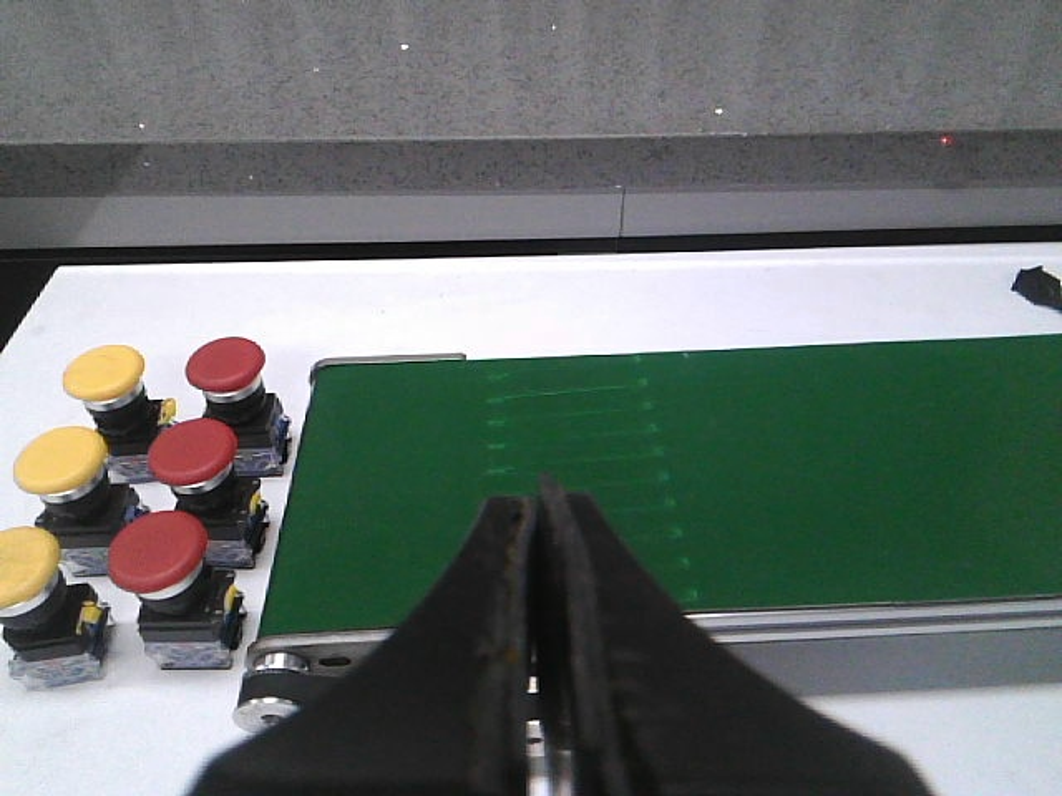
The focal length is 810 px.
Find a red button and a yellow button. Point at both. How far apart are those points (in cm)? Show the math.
Red button: at (226, 364), depth ≈ 41.2 cm
Yellow button: at (105, 372), depth ≈ 41.0 cm
Offset across the image ≈ 5.9 cm
Depth offset = 41.2 - 41.0 = 0.2 cm
Distance = √(offset across the image² + depth offset²) = √(5.9² + 0.2²) = 5.9 cm
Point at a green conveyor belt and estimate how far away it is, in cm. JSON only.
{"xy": [875, 471], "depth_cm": 36.0}
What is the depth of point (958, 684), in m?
0.358
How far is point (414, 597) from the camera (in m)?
0.318
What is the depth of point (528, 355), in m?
0.522
